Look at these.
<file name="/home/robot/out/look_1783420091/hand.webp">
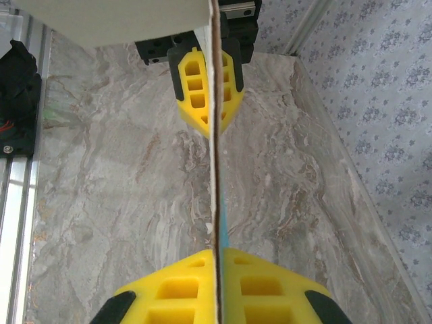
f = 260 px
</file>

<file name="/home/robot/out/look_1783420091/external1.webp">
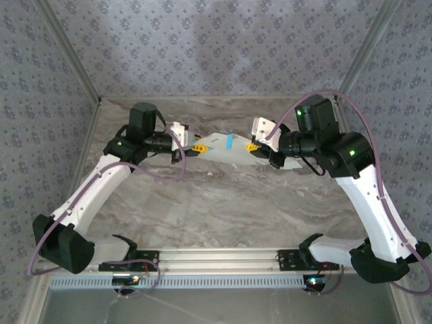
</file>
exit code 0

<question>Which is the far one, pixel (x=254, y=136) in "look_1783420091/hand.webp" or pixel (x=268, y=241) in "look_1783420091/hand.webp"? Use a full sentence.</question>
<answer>Of pixel (x=254, y=136) in "look_1783420091/hand.webp" and pixel (x=268, y=241) in "look_1783420091/hand.webp", the camera is farther from pixel (x=254, y=136) in "look_1783420091/hand.webp".</answer>
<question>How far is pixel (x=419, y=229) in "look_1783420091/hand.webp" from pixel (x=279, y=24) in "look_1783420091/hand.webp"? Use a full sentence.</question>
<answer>A string stretched from pixel (x=419, y=229) in "look_1783420091/hand.webp" to pixel (x=279, y=24) in "look_1783420091/hand.webp" would measure 26.9in.</answer>
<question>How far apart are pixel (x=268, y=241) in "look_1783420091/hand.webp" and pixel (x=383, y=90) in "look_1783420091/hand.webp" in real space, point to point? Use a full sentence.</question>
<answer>The distance from pixel (x=268, y=241) in "look_1783420091/hand.webp" to pixel (x=383, y=90) in "look_1783420091/hand.webp" is 18.3in.</answer>
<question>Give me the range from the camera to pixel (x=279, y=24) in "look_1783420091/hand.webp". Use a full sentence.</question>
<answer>The z-distance from the camera to pixel (x=279, y=24) in "look_1783420091/hand.webp" is 32.6in.</answer>
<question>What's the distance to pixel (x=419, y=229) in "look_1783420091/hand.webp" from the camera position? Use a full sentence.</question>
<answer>The depth of pixel (x=419, y=229) in "look_1783420091/hand.webp" is 22.6in.</answer>
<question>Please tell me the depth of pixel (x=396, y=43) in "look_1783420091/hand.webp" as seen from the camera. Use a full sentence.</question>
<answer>The depth of pixel (x=396, y=43) in "look_1783420091/hand.webp" is 23.6in.</answer>
